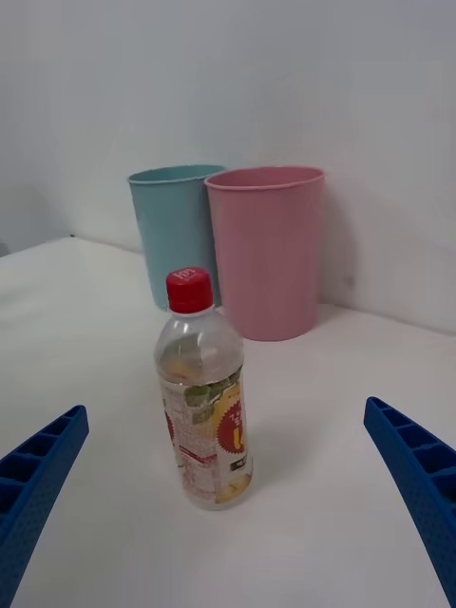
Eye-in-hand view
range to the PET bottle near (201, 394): 26.4cm
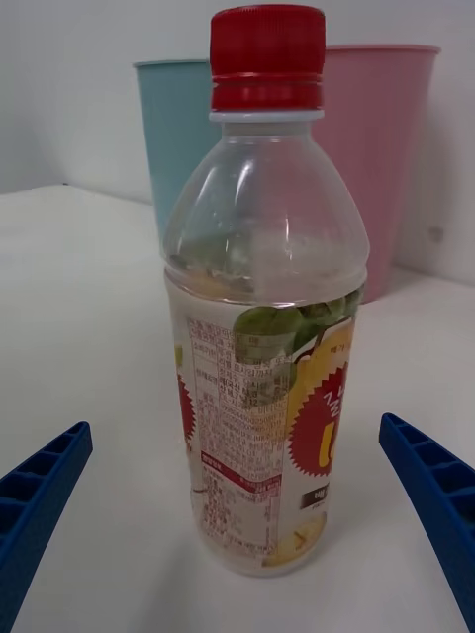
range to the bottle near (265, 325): 11.0cm
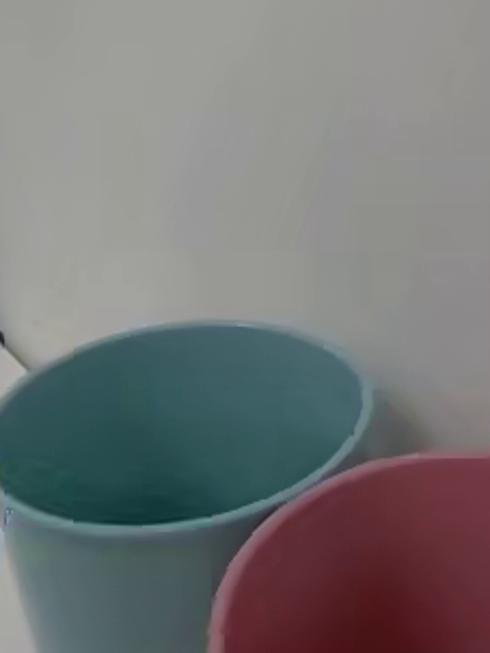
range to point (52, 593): 32.9cm
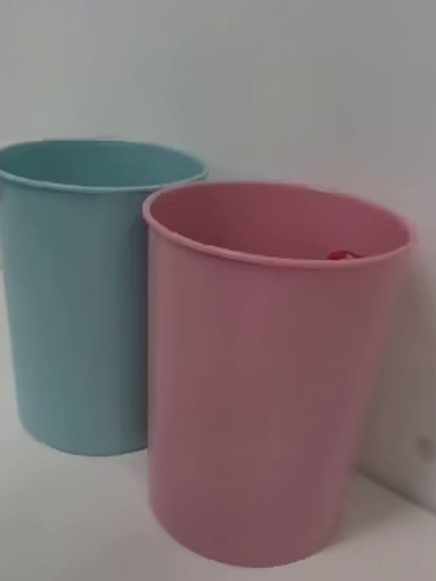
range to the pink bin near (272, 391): 36.2cm
